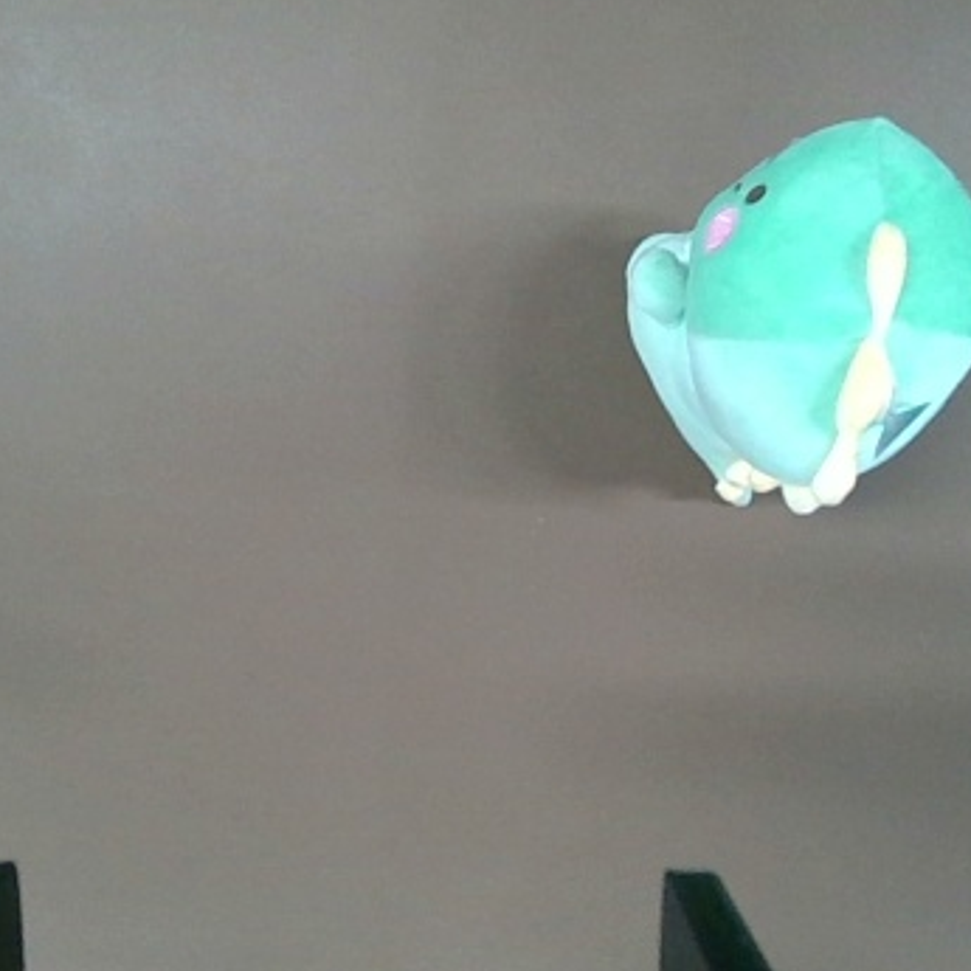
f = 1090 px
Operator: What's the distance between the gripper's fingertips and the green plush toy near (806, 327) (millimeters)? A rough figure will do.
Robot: It measures 264mm.
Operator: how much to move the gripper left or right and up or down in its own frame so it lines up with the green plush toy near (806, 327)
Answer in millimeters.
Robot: It's 138mm right and 93mm up in the gripper's frame.
